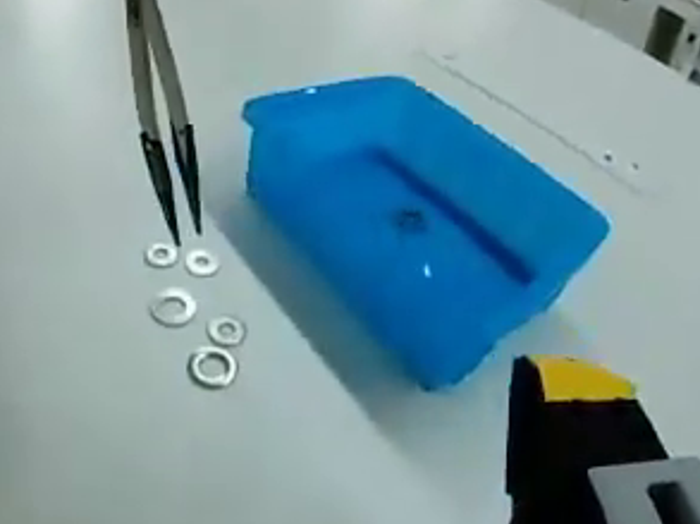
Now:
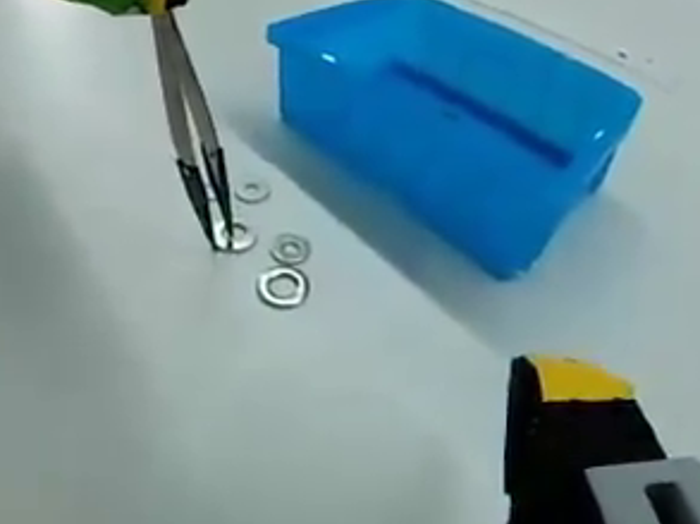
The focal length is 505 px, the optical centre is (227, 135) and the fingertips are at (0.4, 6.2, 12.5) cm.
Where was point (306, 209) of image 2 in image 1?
[251, 291]
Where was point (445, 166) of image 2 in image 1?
[400, 266]
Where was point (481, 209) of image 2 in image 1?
[425, 315]
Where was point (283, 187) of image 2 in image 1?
[232, 265]
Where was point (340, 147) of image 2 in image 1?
[298, 232]
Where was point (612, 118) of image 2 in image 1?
[578, 241]
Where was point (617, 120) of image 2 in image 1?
[582, 244]
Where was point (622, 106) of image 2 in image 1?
[590, 230]
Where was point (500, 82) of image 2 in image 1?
[472, 185]
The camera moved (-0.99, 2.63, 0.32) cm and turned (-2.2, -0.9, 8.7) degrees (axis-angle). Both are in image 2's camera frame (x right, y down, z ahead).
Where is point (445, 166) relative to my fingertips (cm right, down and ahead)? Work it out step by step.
Match in image 1: (400, 266)
Lens distortion: too large to triangulate
Estimated depth ≈ 18.5 cm
Right of the camera ≈ 8.6 cm
Down from the camera ≈ 1.2 cm
From the fingertips = (right, down, depth) − fingertips = (8.6, 1.2, 18.5) − (0.4, 6.2, 12.5) = (8.2, -5.0, 6.0) cm
Is that point where the fingertips would close? no
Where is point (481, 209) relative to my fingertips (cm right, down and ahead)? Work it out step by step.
Match in image 1: (425, 315)
Lens distortion: too large to triangulate
Estimated depth ≈ 17.4 cm
Right of the camera ≈ 9.7 cm
Down from the camera ≈ 2.8 cm
From the fingertips = (right, down, depth) − fingertips = (9.7, 2.8, 17.4) − (0.4, 6.2, 12.5) = (9.3, -3.4, 4.9) cm
Is that point where the fingertips would close? no
